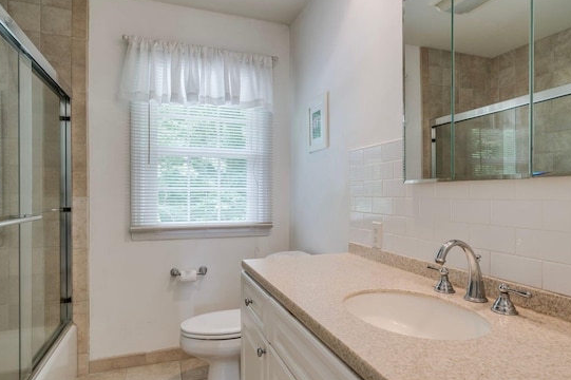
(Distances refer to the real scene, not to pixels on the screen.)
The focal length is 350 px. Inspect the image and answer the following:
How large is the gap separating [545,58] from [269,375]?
4.26 feet

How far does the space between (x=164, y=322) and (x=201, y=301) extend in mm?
277

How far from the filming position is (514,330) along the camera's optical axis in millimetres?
778

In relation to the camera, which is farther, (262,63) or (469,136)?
(262,63)

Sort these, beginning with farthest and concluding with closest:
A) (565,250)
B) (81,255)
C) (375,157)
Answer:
(81,255), (375,157), (565,250)

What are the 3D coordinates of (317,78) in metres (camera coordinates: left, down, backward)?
(-0.21, -0.73, -2.27)

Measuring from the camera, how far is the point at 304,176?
2476 mm

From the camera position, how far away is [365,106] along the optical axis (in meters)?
1.72

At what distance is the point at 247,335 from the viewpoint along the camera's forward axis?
154cm

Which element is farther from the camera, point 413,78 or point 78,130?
point 78,130

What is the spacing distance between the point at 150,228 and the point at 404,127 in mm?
1779

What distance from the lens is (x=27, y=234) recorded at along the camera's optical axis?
1811 mm

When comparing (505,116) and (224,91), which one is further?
(224,91)

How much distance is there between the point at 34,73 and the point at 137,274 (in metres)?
1.33

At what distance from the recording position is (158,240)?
2.43 metres

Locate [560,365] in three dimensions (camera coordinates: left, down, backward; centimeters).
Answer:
(-51, 32, -62)

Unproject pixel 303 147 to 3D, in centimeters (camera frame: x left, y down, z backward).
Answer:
(-13, -31, -249)

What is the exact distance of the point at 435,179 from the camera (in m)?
1.26

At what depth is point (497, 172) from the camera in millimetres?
1029

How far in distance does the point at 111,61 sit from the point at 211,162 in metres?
0.92

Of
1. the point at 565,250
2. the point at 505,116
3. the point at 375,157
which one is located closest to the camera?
the point at 565,250

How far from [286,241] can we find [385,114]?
1.47 metres

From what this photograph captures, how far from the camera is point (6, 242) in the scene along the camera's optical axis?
1.61 meters
